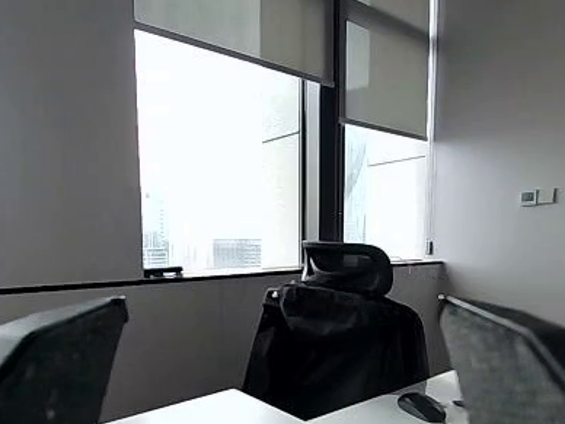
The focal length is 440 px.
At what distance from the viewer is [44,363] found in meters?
0.070

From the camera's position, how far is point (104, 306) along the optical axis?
0.091 meters

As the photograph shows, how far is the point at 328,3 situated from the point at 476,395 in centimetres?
246.8

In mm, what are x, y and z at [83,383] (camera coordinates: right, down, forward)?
(-37, 32, 81)

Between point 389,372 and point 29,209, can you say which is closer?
point 389,372

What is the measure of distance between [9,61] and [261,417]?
1251mm

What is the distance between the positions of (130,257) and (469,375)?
1554mm

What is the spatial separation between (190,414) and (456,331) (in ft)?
2.887

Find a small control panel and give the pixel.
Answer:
(536,197)

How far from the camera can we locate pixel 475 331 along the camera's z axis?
8.2 centimetres

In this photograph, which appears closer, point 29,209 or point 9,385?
point 9,385

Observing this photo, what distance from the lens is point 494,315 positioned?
7.7 centimetres

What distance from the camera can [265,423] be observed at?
2.633ft

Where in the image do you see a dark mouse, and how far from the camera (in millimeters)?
(423, 407), 821 millimeters

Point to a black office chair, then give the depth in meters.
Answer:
(337, 330), 1.009 meters

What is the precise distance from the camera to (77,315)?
0.268 feet

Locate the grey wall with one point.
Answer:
[542,80]

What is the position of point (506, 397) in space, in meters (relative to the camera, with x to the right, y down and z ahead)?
(0.038, 0.031, 0.071)

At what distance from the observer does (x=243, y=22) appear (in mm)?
2016

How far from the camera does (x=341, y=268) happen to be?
3.783 feet
